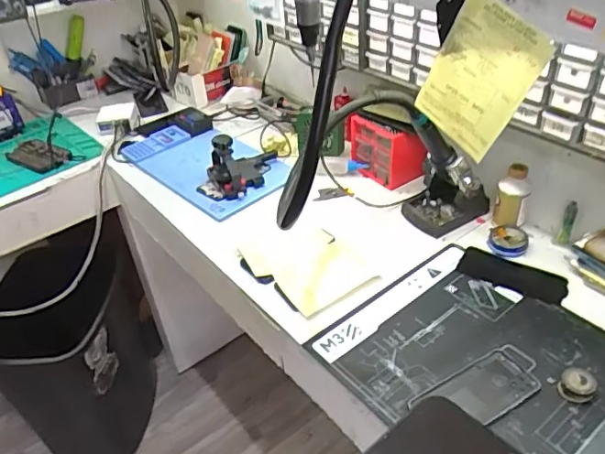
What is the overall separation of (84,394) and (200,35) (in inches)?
36.50

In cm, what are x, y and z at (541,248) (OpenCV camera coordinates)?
(39.1, 3.5, 87.4)

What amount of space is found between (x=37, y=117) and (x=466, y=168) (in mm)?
1032

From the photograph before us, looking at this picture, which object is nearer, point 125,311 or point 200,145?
point 200,145

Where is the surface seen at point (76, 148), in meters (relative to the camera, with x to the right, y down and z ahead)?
(-0.527, -0.183, 1.242)

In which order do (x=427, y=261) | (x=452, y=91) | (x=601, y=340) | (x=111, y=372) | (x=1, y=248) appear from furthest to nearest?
(x=111, y=372)
(x=1, y=248)
(x=427, y=261)
(x=601, y=340)
(x=452, y=91)

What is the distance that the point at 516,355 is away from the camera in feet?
2.362

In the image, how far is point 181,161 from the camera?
1.167 metres

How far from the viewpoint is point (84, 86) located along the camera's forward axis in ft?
4.510

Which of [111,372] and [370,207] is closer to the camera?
[370,207]

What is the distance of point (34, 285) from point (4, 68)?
0.526 m

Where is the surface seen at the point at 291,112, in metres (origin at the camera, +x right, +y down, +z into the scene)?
(-0.025, -0.268, 1.241)

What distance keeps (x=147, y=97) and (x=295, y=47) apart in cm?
56.6

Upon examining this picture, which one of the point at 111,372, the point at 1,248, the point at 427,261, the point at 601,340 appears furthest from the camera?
the point at 111,372

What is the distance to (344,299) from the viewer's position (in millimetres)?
827

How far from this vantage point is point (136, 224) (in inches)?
49.59

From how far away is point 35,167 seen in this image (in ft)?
3.824

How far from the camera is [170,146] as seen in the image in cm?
121.2

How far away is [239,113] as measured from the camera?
4.199 ft

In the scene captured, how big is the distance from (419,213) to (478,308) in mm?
224

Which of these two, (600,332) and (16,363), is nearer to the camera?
(600,332)

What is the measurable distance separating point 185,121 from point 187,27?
0.904 ft

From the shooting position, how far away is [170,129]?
49.16 inches
